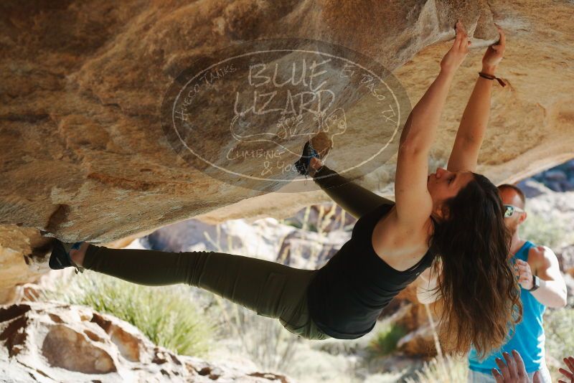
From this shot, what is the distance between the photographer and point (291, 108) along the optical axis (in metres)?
1.94

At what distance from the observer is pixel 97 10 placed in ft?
4.65

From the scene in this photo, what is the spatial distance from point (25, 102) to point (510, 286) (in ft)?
5.60

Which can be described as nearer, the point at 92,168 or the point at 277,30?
the point at 277,30

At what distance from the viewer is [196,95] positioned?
5.59 ft

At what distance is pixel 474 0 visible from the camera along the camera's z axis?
208 centimetres

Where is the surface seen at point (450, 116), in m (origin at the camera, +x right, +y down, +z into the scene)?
(0.93, -0.43, 3.33)

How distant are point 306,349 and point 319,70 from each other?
5725 millimetres

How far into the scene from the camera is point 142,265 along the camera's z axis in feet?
8.12

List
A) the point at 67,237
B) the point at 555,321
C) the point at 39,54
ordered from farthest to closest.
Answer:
the point at 555,321
the point at 67,237
the point at 39,54

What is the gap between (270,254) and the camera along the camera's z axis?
829cm

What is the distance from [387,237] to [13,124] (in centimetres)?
124

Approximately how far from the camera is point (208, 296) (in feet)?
24.0

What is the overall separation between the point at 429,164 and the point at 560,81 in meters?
0.98

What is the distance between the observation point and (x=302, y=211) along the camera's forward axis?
10117 millimetres

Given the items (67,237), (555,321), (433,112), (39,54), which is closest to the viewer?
(39,54)

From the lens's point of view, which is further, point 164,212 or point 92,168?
point 164,212

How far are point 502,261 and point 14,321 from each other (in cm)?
260

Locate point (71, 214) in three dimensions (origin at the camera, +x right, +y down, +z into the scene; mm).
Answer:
(-822, 86, 2232)

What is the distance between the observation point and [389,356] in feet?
23.2

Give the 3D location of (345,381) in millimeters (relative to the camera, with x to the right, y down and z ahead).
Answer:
(639, 2082, 6402)

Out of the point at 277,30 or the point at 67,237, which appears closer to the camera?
the point at 277,30

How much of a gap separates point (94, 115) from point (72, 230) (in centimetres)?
85
